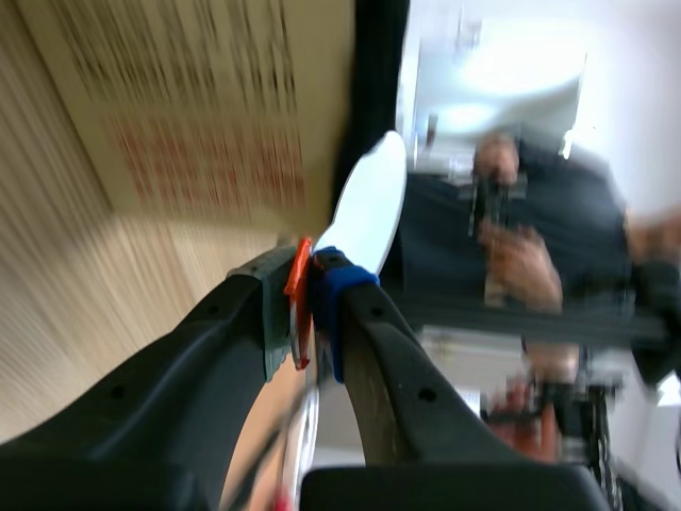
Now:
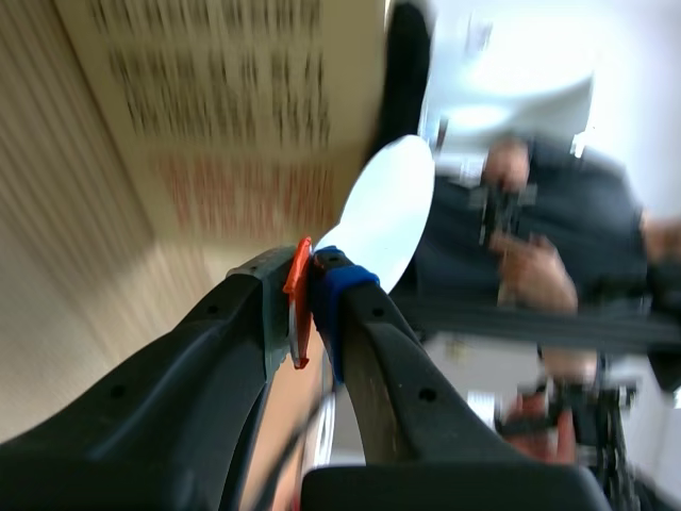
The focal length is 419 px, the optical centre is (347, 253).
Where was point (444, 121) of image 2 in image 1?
[433, 119]
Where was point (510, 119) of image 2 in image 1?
[498, 118]
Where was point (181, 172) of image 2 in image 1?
[139, 139]
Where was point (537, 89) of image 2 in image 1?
[526, 89]
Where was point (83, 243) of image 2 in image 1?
[29, 213]
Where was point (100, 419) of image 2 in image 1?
on the gripper
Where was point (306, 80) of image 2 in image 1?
[269, 31]
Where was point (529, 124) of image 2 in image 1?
[517, 122]
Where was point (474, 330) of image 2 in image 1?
[459, 325]
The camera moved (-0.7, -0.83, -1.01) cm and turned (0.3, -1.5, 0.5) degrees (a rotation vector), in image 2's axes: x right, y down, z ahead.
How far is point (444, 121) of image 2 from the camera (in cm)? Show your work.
Same point in image 1: (433, 119)
Lens distortion: small
Without the rotation = (433, 119) rotated by (-0.3, 1.5, -0.5) degrees = (443, 120)
Parallax in x = 443 - 444 = -1 px, too small to triangulate
Depth ≈ 314.4 cm
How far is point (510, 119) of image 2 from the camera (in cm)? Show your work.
Same point in image 1: (498, 118)
Lens distortion: small
Without the rotation = (498, 118) rotated by (-0.3, 1.5, -0.5) degrees = (509, 118)
Parallax in x = 509 - 510 = -1 px, too small to triangulate
Depth ≈ 303.9 cm
